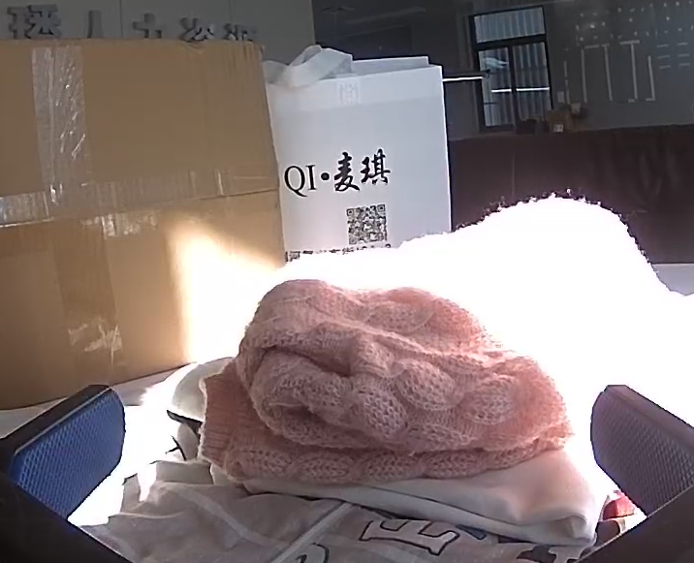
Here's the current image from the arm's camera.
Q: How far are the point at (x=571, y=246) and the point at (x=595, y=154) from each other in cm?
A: 141.2
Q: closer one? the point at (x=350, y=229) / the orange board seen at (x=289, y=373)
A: Not in this picture.
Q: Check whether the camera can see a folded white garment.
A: Yes.
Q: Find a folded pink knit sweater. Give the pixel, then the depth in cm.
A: (x=388, y=378), 26.0 cm
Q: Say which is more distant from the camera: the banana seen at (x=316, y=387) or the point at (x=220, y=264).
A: Not in frame.
